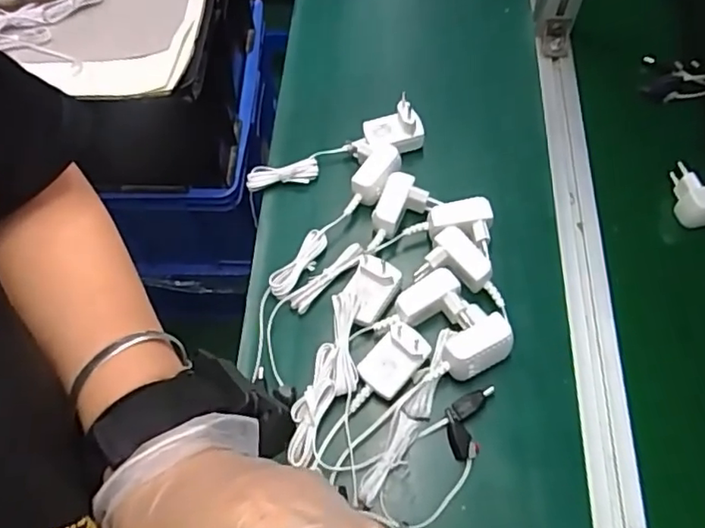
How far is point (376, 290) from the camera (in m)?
0.51
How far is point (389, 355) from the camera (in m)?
0.48
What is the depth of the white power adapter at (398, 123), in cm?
61.6
